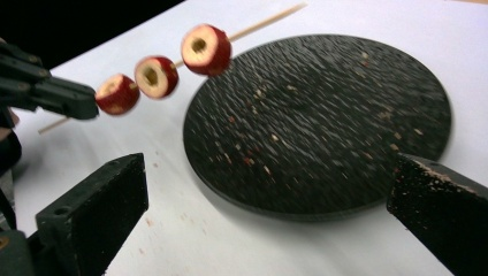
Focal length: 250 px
**I want to know how far the skewer at <283, 14> is from the camera.**
14 inches

**I want to know how far the fruit slice at <197, 59> is from the camera.**
7 inches

**I want to know how far the black plate at <322, 102> is from the camera.**
9 inches

